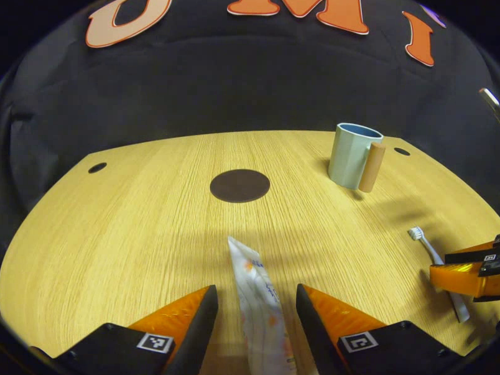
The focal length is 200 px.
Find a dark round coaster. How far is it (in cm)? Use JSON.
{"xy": [239, 185], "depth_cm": 32.1}
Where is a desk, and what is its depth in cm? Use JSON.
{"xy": [120, 224], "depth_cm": 24.5}
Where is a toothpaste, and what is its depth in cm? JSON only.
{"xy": [262, 324], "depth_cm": 13.8}
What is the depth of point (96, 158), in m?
0.442
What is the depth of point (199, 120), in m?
0.485
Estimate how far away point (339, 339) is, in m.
0.069
